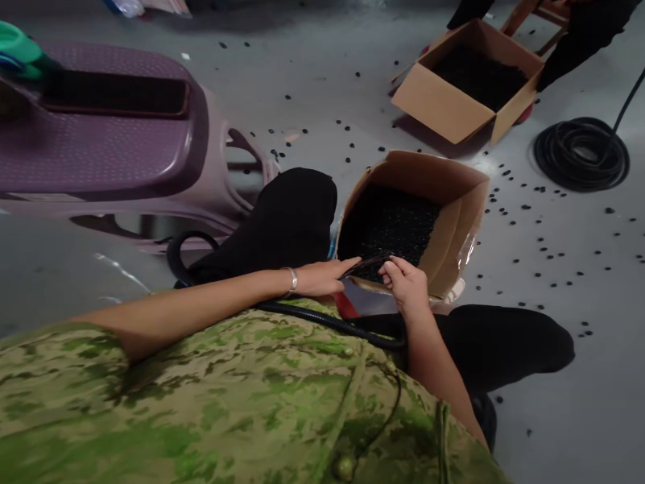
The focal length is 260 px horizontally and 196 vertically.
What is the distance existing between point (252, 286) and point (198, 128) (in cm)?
33.3

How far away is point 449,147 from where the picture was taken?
0.924 m

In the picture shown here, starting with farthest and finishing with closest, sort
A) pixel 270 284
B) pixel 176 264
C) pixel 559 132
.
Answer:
pixel 559 132, pixel 176 264, pixel 270 284

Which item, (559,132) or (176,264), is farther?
(559,132)

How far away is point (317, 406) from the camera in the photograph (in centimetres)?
15.6

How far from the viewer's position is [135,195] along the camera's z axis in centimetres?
43.5

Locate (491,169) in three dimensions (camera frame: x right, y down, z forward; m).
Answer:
(0.694, -0.398, 0.916)

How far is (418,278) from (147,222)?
34.03 inches

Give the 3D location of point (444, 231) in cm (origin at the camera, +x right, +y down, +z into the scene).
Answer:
(36.2, -4.0, 69.9)

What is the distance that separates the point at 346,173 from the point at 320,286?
665mm

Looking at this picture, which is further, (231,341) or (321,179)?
(321,179)

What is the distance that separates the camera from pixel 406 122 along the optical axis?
91.8cm

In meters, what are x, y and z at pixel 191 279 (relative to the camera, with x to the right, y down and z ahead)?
(-0.174, 0.067, 0.406)

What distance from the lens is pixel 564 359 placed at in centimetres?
34.9

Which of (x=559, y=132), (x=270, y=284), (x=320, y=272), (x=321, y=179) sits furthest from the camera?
(x=559, y=132)

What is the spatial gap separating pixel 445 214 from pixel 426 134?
483 mm

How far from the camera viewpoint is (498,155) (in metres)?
0.912

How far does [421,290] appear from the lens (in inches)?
15.13

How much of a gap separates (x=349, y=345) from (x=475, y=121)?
3.078 feet

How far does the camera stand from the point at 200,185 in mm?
451

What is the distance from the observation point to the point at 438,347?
347mm

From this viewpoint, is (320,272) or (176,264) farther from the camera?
(176,264)

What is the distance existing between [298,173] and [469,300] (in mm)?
781
